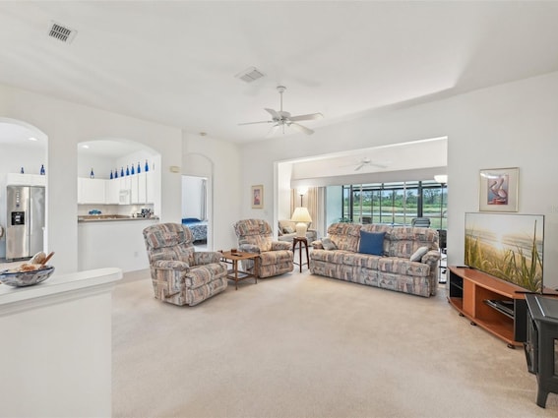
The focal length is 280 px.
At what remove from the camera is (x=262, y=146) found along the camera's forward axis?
6.62 m

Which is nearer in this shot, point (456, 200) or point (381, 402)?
point (381, 402)

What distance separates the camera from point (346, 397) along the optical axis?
6.12ft

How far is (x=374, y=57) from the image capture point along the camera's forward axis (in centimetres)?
297

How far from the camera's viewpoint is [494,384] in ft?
6.79

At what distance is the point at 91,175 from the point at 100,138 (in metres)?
3.64

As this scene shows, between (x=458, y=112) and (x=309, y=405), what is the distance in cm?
422

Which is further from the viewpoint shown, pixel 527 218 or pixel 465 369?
pixel 527 218

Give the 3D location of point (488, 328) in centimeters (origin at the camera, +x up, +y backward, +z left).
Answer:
(-117, -282, -205)

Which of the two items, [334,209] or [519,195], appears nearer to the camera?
[519,195]

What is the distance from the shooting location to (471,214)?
11.6 ft

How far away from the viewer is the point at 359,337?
2700mm

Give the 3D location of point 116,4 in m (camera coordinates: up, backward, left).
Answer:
(1.59, -2.10, 1.27)

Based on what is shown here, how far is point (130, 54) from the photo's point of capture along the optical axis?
9.24ft

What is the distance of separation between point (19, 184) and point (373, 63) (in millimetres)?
7682

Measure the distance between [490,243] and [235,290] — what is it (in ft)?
10.7

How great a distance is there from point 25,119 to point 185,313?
3.46m

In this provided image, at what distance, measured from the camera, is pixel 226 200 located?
22.0 feet

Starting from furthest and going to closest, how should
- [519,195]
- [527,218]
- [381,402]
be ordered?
[519,195] → [527,218] → [381,402]

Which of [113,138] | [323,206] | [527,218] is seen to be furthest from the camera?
[323,206]

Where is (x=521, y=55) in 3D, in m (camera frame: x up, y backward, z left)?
(1.61, -3.02, -2.53)

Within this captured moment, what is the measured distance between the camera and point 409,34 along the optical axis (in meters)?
2.59

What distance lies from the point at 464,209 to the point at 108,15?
469 centimetres
